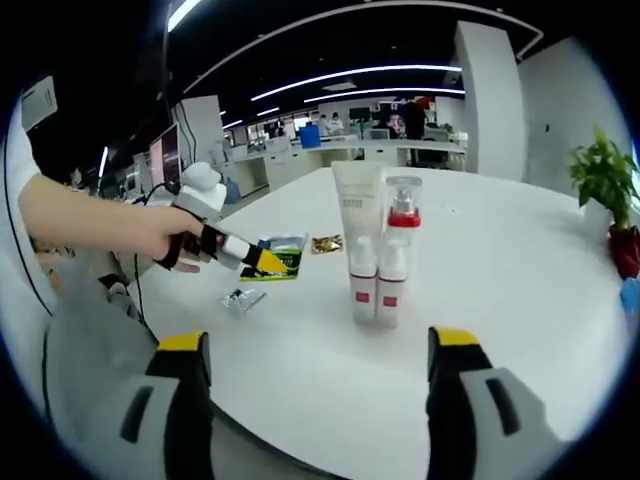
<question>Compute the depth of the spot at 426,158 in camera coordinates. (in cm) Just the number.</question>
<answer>259</answer>
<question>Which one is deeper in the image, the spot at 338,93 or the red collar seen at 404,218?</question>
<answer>spot at 338,93</answer>
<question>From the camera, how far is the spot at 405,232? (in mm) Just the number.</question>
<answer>210</answer>
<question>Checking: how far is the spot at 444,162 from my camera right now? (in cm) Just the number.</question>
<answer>243</answer>
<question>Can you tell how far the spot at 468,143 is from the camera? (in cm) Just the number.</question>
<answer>206</answer>
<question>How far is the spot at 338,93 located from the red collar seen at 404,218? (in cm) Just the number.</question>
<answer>607</answer>
